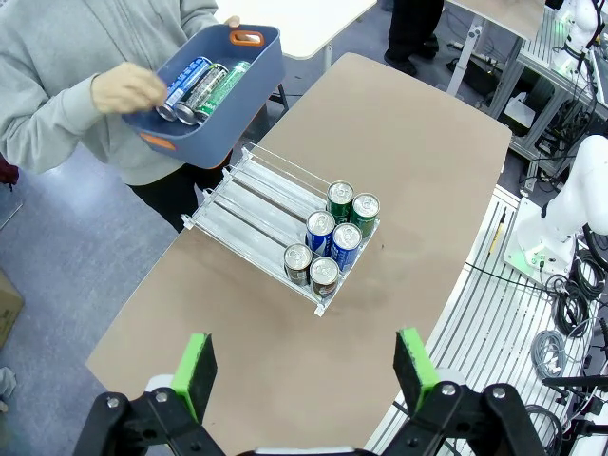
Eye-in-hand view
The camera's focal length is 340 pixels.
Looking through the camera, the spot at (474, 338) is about 31 inches away.
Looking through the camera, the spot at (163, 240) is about 68 inches away.
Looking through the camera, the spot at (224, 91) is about 22 inches away.
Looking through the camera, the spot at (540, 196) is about 71 inches away.
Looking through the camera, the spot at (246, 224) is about 30 inches away.
